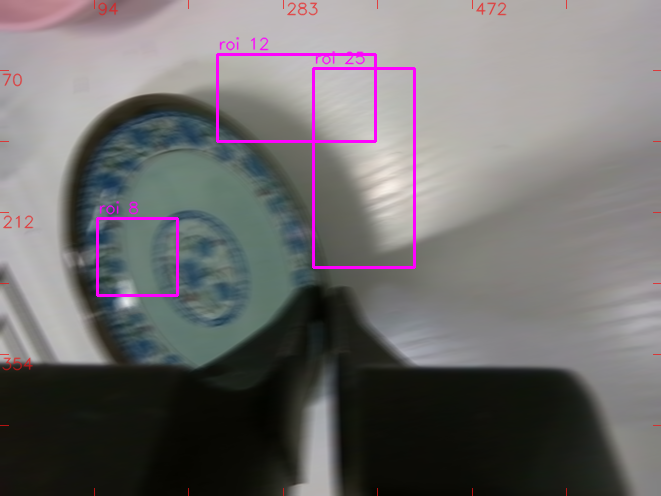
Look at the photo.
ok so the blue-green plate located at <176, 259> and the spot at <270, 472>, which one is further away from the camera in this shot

the blue-green plate located at <176, 259>

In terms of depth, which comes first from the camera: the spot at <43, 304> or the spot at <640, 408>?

the spot at <640, 408>

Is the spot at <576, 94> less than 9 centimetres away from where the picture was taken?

no

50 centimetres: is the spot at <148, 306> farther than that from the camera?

no

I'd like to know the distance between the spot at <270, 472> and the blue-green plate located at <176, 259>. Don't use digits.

fifteen centimetres

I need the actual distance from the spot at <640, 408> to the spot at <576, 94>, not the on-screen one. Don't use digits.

ten centimetres

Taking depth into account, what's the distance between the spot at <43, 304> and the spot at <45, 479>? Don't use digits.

twenty-seven centimetres

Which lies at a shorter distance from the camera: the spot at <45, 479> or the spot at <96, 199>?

the spot at <45, 479>

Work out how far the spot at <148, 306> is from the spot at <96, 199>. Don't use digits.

six centimetres

